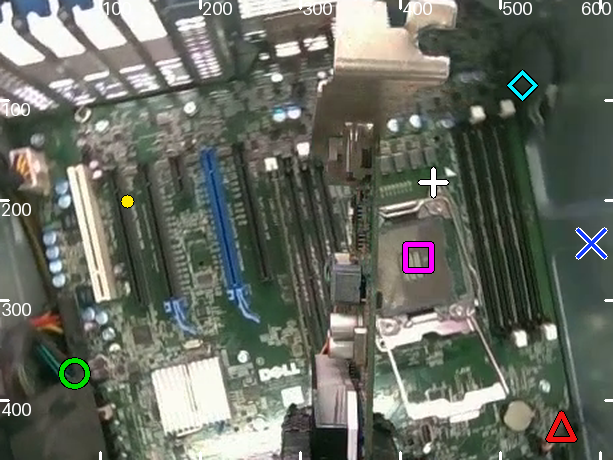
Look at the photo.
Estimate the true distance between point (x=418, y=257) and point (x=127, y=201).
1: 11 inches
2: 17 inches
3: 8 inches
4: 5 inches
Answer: 3
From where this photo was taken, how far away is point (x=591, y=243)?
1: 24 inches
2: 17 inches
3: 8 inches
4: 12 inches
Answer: 4
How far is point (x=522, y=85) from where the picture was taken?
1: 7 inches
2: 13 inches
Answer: 2
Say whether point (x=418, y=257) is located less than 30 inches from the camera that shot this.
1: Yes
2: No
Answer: 1
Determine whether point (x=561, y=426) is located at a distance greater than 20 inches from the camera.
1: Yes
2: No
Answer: 2
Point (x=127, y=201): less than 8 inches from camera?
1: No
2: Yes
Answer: 1
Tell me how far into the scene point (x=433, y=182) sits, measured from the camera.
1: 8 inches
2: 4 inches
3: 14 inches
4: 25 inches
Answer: 3
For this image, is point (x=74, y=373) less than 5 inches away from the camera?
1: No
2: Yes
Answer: 1
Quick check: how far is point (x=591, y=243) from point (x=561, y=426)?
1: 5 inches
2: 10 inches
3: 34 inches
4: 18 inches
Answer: 1
